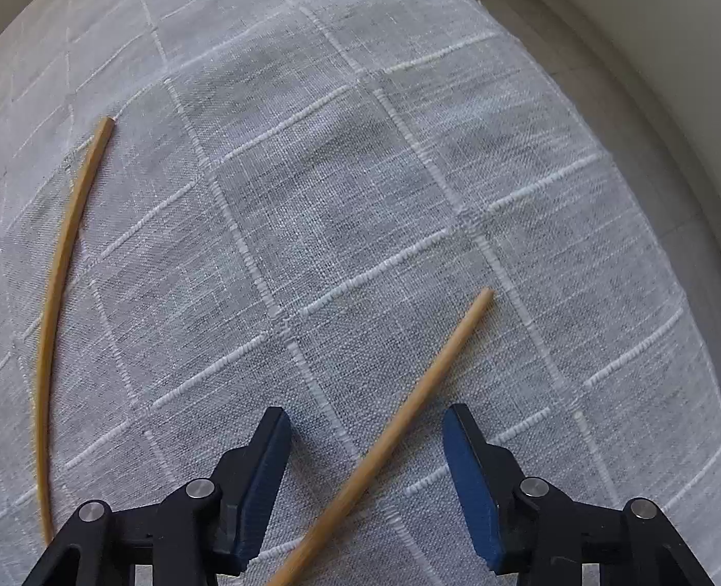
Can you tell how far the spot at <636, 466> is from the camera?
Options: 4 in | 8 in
4 in
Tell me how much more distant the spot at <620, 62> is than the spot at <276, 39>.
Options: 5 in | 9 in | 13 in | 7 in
9 in
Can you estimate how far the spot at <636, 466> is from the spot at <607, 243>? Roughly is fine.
3 in
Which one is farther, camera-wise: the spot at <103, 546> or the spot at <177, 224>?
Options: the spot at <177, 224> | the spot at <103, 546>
the spot at <177, 224>
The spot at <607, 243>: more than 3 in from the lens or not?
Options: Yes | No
Yes
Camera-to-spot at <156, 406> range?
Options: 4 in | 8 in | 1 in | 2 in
4 in
